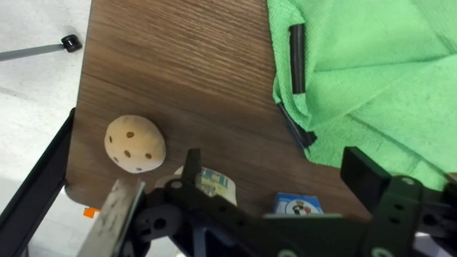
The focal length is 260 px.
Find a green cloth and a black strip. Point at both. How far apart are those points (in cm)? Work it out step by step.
Green cloth: pixel (376, 104), depth ≈ 21.3 cm
Black strip: pixel (297, 29), depth ≈ 18.8 cm
Gap in the image plane ≈ 8.8 cm
Depth gap = 21.3 - 18.8 = 2.5 cm
Distance = sqrt(gap in the image plane^2 + depth gap^2) = sqrt(8.8^2 + 2.5^2) = 9.1 cm
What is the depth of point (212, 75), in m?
0.211
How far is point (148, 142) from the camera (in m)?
0.210
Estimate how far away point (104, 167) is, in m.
0.250
